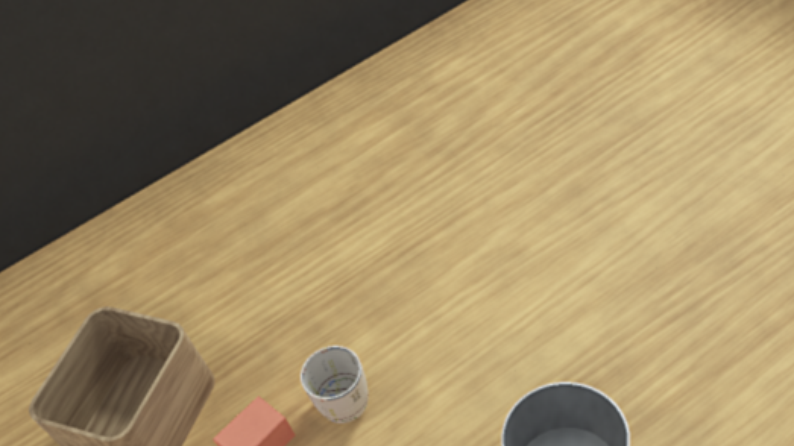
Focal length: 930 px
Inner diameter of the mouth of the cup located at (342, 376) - 4.7 cm
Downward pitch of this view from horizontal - 48 deg
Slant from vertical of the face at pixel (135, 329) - 0 deg
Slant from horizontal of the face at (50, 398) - 90 deg
